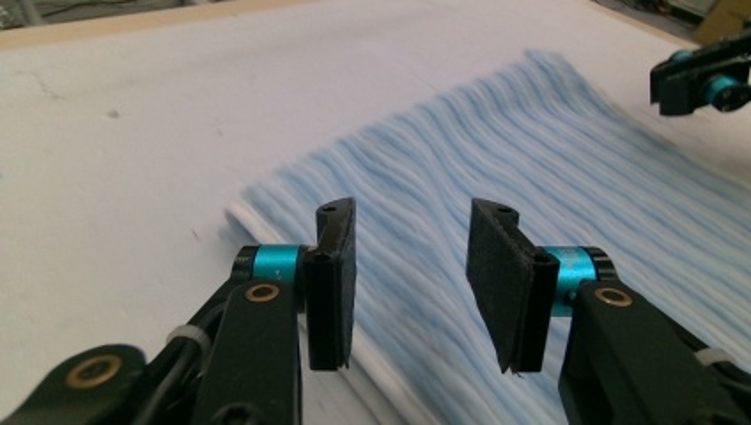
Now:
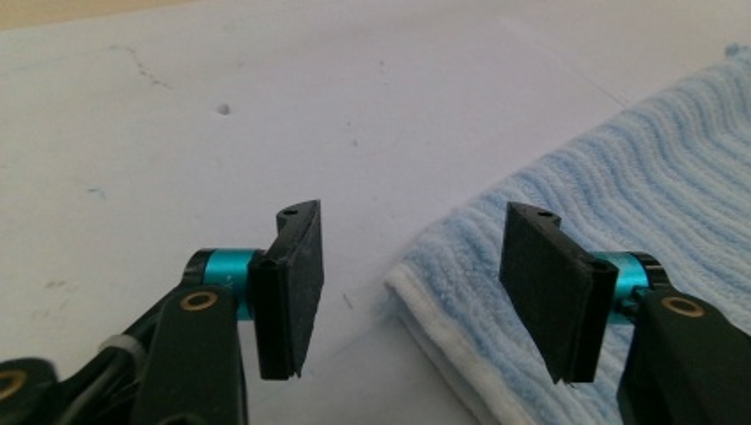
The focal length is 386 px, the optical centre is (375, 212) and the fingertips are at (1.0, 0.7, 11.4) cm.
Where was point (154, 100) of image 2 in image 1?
[53, 109]
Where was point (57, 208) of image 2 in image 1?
out of view
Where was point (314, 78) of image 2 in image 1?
[193, 89]
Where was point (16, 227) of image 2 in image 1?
out of view
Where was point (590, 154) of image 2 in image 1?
[404, 127]
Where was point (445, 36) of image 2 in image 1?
[311, 55]
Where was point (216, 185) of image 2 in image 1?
[101, 166]
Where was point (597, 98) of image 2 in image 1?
[425, 92]
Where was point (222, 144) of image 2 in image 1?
[108, 138]
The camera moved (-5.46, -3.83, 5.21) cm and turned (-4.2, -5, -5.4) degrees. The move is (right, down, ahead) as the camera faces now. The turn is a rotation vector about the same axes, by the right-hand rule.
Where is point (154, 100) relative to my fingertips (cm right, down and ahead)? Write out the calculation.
In image 1: (53, 109)
Lens distortion: small
With the camera's turn undone = (53, 109) rotated by (4.2, 5, 5.4) degrees = (111, 58)
Shift in x = 111 - 154 = -43 px
Pixels from centre = 111 - 375 = -264 px
Depth = (focal length × move right - pixels from centre × move ahead) / shift = (386 × (-5.46) - (-264) × 5.21) / (-43) = (-2107.56 - (-1375.44)) / (-43) = -732.12 / (-43) = 17.0 cm
Right of the camera = (x - centre x) × depth / focal length = (154 - 375) × 17.0 / 386 = -9.7 cm
Down from the camera = (y - centre y) × depth / focal length = (100 - 212) × 17.0 / 386 = -4.9 cm
From the fingertips = (right, down, depth) - fingertips = (-9.7, -4.9, 17.0) - (1.0, 0.7, 11.4) = (-10.7, -5.6, 5.6) cm
Between the fingers? no
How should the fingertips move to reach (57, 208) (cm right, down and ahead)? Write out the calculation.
In image 1: out of view, so can't triangulate
Depth by eye ≈ 12.8 cm
Right of the camera ≈ -10.7 cm
Down from the camera ≈ -0.2 cm
From the fingertips = (right, down, depth) - fingertips = (-10.7, -0.2, 12.8) - (1.0, 0.7, 11.4) = (-11.7, -0.9, 1.4) cm
Between the fingers? no
